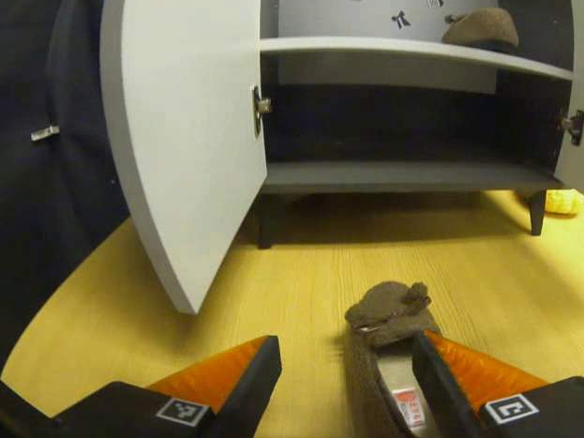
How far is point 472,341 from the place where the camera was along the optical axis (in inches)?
10.44

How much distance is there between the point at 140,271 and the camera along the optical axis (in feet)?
1.40

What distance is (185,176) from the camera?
0.18 m

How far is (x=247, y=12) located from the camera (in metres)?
0.24

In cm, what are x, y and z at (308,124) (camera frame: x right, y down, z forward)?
(3.1, -22.6, 60.4)

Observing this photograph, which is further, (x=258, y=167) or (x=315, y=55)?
(x=315, y=55)

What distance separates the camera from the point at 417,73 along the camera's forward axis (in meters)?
0.53

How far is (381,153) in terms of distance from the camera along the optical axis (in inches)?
18.30

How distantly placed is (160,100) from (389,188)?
305mm

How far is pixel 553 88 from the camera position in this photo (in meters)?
0.30

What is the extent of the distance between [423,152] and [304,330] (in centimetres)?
36.9

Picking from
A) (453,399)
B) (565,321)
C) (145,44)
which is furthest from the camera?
(565,321)

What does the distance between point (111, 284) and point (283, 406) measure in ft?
1.07

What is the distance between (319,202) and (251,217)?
13.4 centimetres

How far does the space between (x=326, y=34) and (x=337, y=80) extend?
0.12 m

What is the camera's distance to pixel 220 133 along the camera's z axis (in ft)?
0.78

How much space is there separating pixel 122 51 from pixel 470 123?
687 millimetres

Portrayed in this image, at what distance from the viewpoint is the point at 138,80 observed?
0.391 ft

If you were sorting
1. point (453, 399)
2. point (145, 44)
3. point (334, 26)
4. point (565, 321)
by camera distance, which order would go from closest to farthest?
point (453, 399) < point (145, 44) < point (565, 321) < point (334, 26)

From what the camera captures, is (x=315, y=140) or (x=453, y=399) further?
(x=315, y=140)

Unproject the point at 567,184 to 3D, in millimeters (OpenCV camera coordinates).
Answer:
(412, -53, 308)

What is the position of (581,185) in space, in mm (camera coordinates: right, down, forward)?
(408, -47, 276)

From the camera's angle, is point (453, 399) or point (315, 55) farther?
point (315, 55)
